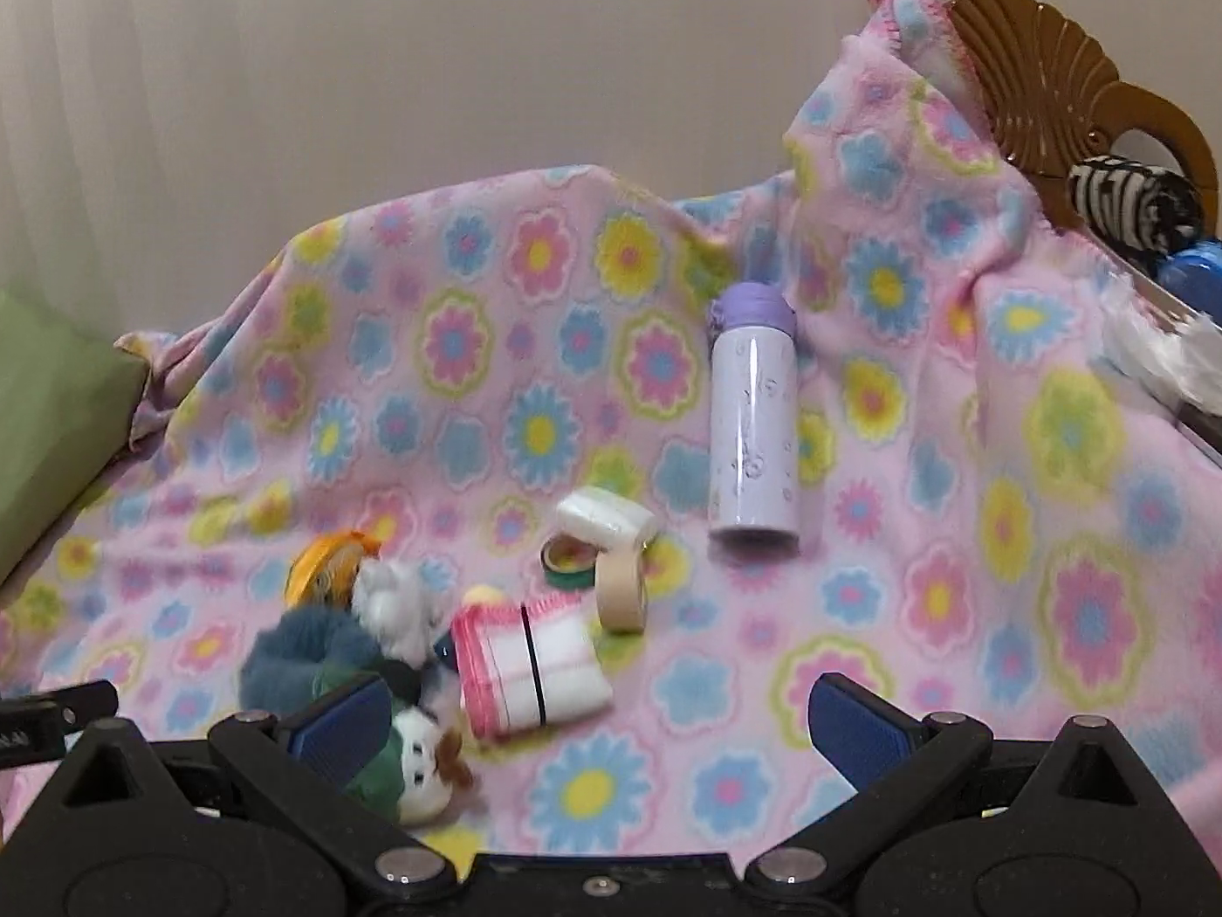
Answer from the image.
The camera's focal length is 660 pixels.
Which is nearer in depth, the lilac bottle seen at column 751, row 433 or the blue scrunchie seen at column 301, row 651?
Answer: The blue scrunchie
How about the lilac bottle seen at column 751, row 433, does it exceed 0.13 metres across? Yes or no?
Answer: No
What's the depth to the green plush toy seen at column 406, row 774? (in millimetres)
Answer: 267 millimetres
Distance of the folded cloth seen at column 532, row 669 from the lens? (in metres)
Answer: 0.321 metres
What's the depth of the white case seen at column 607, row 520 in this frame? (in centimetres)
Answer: 42.6 centimetres
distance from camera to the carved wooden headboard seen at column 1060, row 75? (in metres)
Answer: 0.349 metres
